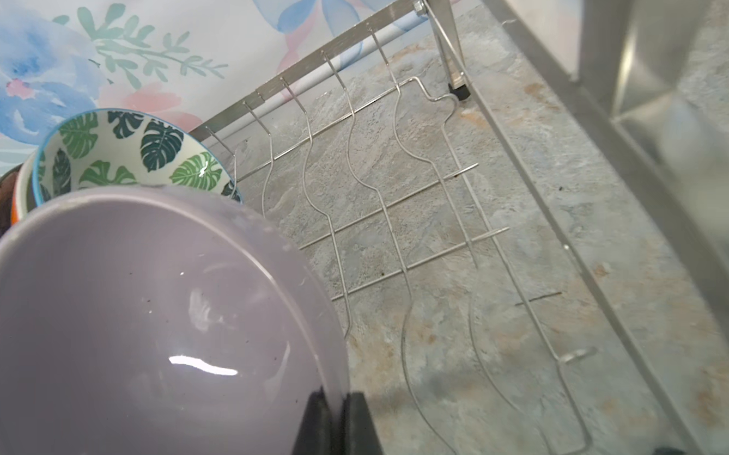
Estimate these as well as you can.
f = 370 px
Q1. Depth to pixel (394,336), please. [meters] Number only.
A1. 0.229

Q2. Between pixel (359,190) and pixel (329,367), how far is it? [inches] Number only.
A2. 8.1

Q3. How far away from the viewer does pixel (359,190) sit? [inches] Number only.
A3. 11.1

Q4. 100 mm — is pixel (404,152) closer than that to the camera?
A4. No

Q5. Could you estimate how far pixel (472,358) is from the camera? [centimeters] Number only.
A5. 20.8

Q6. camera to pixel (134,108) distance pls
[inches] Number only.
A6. 14.1

